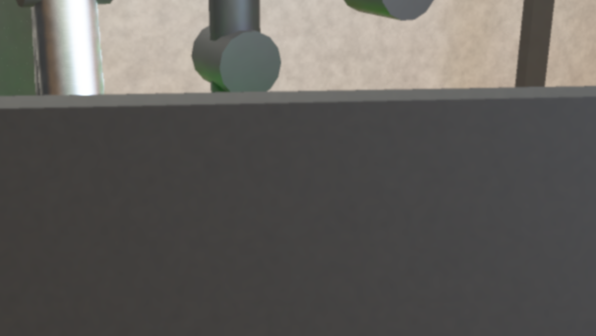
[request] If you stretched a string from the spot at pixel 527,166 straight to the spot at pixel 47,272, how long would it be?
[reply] About 8.0 inches
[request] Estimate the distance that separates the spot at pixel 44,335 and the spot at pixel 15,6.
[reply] About 40.4 inches
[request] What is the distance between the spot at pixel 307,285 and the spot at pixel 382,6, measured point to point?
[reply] About 32.2 inches
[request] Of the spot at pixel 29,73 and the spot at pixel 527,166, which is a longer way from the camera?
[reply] The spot at pixel 29,73
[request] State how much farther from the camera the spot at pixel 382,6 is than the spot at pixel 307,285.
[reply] About 29.8 inches
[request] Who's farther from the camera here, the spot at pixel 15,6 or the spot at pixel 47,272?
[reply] The spot at pixel 15,6
